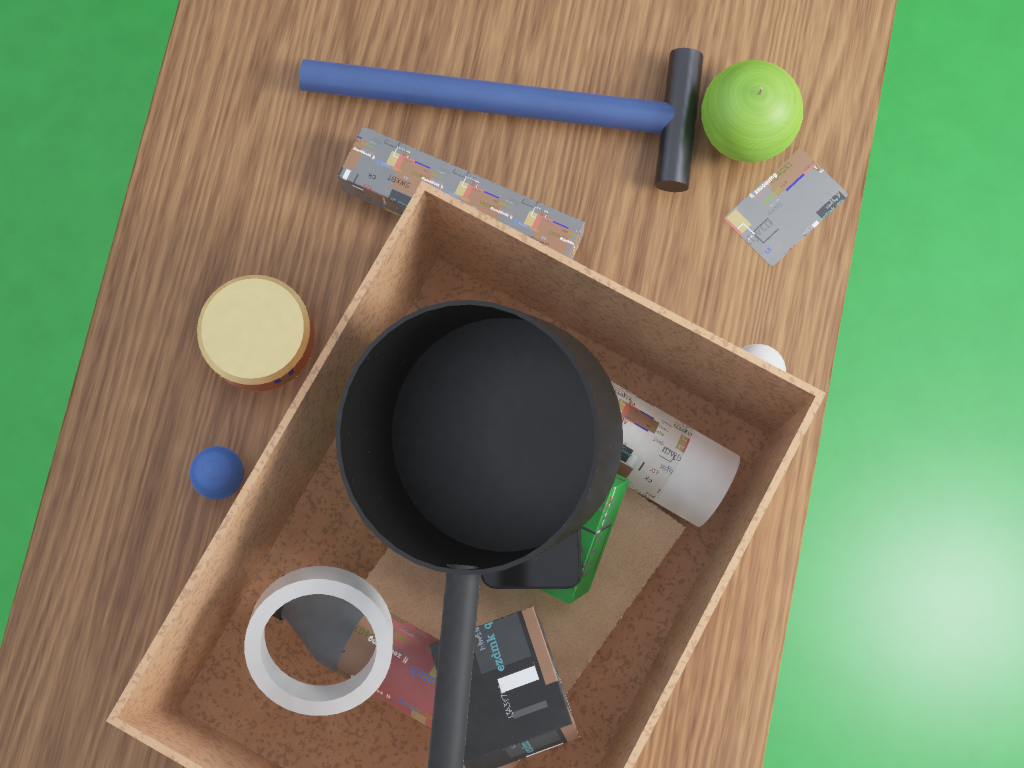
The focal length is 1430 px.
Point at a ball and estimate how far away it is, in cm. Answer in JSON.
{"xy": [216, 472], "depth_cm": 104.8}
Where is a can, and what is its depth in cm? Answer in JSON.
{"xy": [256, 333], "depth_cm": 107.2}
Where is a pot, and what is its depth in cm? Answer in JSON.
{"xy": [474, 460], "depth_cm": 97.5}
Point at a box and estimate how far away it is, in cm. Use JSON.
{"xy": [513, 693], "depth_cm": 91.8}
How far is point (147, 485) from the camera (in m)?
1.086
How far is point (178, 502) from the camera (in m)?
1.083
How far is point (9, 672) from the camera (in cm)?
106.0
